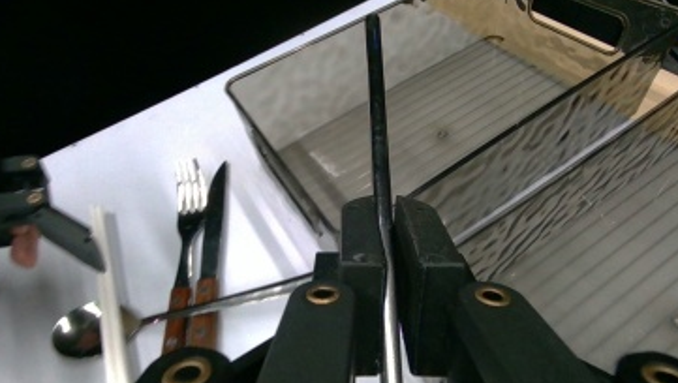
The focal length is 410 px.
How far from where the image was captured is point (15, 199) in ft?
0.686

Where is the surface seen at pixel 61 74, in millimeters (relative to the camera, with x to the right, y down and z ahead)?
(-458, -193, 675)

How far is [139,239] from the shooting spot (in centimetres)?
30.5

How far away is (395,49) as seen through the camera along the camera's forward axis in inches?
13.34

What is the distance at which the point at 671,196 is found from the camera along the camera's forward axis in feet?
0.844

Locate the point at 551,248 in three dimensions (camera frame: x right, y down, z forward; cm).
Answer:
(13.1, 3.5, 24.9)

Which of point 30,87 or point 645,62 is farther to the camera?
point 30,87

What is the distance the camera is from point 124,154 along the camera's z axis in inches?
14.32

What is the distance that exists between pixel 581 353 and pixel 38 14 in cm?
78.7

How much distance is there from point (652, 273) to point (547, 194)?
0.320 ft

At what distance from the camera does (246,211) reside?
12.09 inches

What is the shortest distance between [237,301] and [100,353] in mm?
97

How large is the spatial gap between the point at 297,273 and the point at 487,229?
0.132 meters

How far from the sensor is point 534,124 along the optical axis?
0.728 feet

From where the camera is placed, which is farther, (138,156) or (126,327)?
(138,156)

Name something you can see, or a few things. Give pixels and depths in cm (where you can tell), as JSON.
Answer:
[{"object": "fork", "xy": [188, 199], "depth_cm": 31.8}, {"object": "rod", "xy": [374, 115]}]

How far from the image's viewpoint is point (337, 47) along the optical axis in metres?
0.307

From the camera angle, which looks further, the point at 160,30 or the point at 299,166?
the point at 160,30
